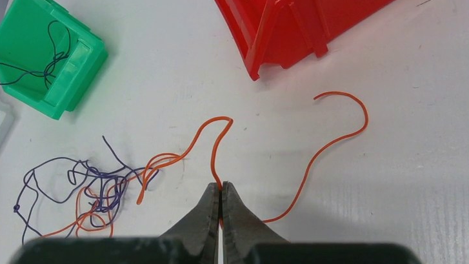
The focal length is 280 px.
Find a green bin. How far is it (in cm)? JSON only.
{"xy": [19, 47], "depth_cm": 43.3}
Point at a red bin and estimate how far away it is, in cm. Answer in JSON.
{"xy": [283, 28], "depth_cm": 18.8}
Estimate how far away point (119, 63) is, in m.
0.373
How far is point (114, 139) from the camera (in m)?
0.337
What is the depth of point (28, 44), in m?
0.438
